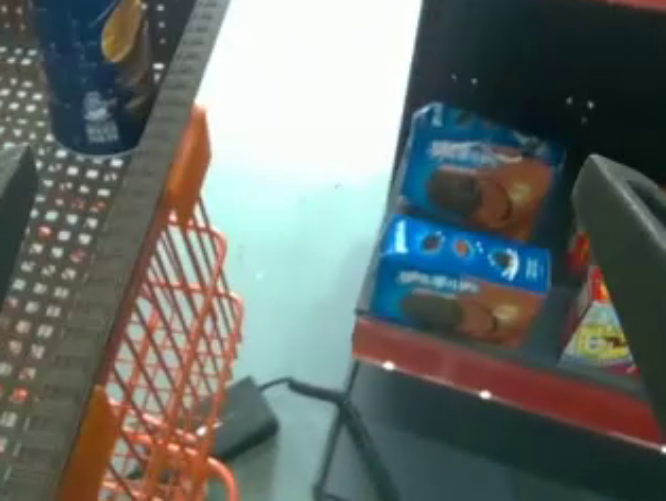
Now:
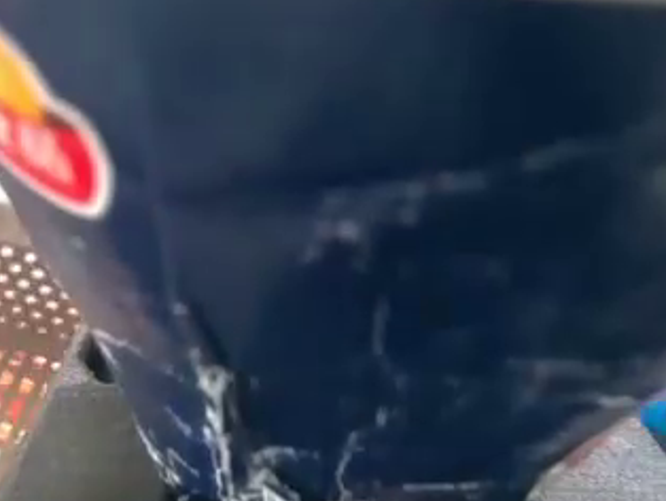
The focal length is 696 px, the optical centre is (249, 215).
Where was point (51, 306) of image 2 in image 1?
out of view
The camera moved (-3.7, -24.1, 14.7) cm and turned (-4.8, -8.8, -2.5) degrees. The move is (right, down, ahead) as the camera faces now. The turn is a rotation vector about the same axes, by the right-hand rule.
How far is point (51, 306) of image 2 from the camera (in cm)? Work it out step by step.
In image 1: out of view, so can't triangulate
Estimated depth: about 31.6 cm
